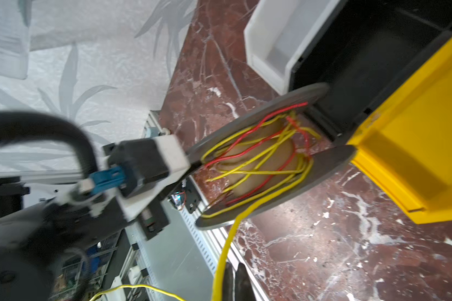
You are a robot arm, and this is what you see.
With the gripper as reference, the yellow bin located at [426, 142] sits to the right.
The axial distance from the jaws to the yellow bin is sixteen centimetres.
